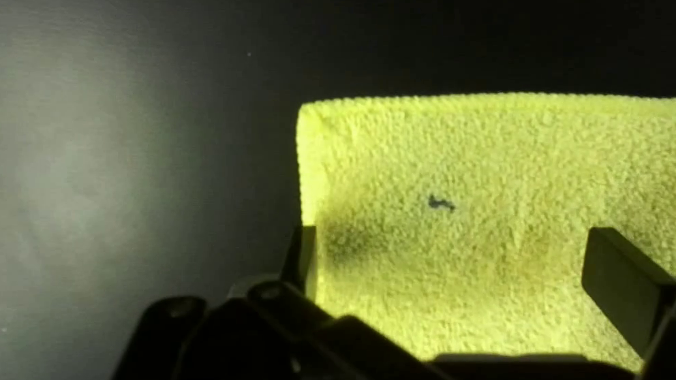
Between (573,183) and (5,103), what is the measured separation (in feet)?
0.599

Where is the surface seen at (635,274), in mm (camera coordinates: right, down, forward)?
(78, 22, 129)

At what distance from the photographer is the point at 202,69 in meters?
0.157

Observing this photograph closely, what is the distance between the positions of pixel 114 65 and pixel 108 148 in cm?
2.7

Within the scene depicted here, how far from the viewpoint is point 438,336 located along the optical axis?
0.169 meters

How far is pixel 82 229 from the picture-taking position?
0.175 metres

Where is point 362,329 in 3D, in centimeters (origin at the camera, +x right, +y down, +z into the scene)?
(0.5, 2.6, 9.5)

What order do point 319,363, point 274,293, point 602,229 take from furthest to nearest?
point 602,229 → point 274,293 → point 319,363

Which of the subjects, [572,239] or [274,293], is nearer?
[274,293]

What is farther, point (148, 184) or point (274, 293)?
point (148, 184)

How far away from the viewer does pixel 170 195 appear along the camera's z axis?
0.170 m

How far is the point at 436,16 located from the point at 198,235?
0.106m

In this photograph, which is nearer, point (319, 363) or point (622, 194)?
point (319, 363)

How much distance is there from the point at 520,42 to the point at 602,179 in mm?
51

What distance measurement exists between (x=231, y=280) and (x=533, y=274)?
4.05 inches

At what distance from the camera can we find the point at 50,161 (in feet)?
0.552

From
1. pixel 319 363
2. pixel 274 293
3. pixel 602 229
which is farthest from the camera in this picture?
pixel 602 229

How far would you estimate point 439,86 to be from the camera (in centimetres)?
15.4

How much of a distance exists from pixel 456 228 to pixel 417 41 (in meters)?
0.061

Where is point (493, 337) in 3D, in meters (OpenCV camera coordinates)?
(0.052, 0.050, 0.168)

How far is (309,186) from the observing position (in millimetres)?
163

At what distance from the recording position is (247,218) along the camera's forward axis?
6.74 inches

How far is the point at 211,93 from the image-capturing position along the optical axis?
159 mm
